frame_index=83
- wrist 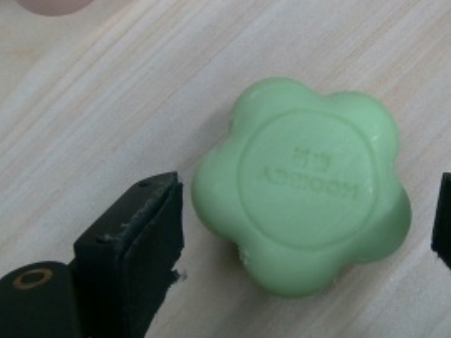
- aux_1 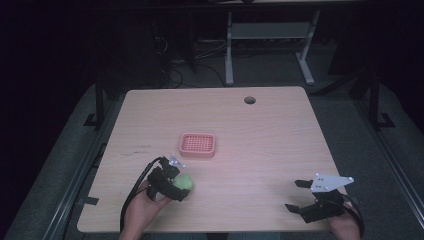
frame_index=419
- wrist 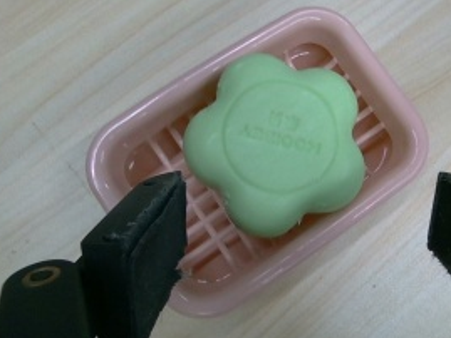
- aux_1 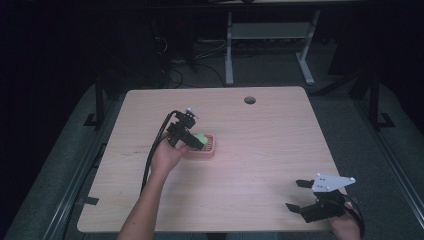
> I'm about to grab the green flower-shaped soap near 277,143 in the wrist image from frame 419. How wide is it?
61 millimetres
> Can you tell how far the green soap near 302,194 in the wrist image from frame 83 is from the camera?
98 millimetres
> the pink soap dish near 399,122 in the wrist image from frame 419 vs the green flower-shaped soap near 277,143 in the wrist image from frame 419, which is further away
the pink soap dish
